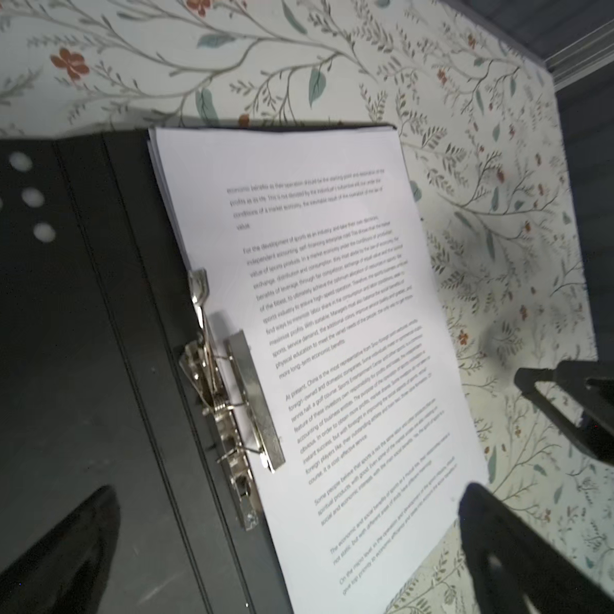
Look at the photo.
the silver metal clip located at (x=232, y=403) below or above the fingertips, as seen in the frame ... above
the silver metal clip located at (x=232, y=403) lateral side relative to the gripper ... left
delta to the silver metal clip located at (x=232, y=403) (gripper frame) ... 2.9 cm to the left; 4.1 cm down; 8.6 cm forward
